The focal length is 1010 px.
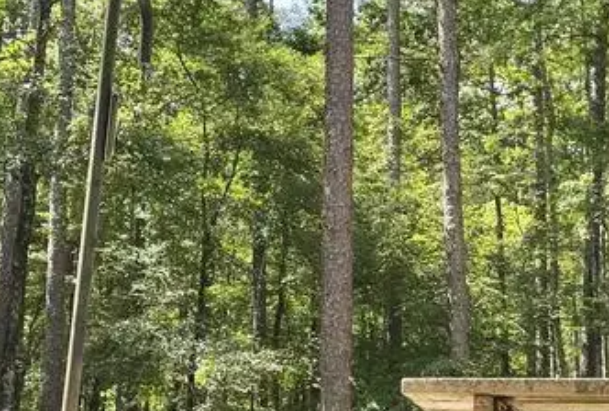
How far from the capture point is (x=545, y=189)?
1963 cm

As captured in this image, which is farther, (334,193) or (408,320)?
(408,320)

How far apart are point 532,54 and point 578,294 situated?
464 centimetres

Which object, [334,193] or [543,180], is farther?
[543,180]

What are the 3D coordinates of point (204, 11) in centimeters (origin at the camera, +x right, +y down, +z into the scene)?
(-141, -275, 1483)

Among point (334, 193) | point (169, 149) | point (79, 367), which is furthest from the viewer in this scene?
point (169, 149)

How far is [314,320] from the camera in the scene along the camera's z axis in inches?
793

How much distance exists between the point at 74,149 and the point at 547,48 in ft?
33.3

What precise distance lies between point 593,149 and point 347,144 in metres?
8.56

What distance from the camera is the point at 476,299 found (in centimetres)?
1704

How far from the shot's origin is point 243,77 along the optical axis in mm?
16368

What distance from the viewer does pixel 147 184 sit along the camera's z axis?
14816mm

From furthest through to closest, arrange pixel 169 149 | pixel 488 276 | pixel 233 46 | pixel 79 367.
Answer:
pixel 488 276 → pixel 233 46 → pixel 169 149 → pixel 79 367

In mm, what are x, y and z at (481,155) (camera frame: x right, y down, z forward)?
(3776, -1075, 21344)

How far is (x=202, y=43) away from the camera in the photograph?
1568 centimetres

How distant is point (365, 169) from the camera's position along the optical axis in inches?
682

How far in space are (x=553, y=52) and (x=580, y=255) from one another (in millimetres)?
6451

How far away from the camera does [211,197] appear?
17626 millimetres

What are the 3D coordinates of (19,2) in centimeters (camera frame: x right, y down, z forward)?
(-326, -232, 1212)

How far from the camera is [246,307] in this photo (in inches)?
805

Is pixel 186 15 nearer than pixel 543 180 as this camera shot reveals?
Yes

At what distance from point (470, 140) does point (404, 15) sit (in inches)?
117

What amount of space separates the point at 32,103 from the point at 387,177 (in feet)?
19.9
